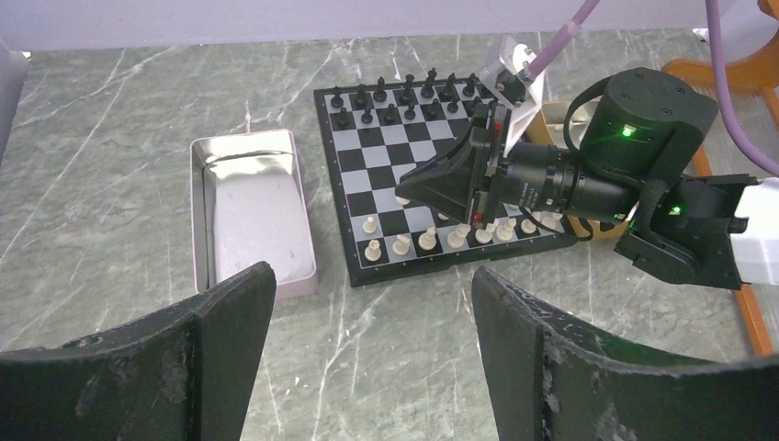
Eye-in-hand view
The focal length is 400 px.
Query: What's the straight-line gap from fingertip to the board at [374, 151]?
(A) 751 millimeters
(B) 377 millimeters
Result: B
